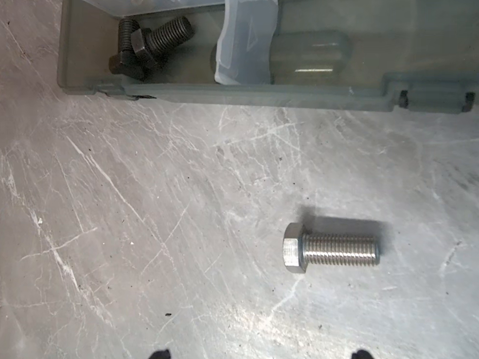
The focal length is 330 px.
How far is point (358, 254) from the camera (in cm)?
16.9
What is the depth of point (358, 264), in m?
0.172
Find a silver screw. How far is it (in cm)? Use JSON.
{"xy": [324, 249], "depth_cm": 17.5}
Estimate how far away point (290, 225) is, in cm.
18.6
